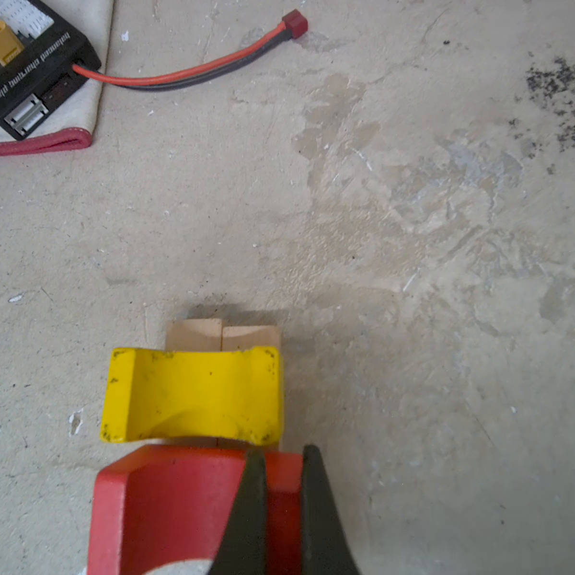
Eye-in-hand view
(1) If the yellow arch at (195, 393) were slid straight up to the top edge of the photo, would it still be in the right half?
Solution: No
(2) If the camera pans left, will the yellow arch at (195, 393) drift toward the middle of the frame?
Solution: Yes
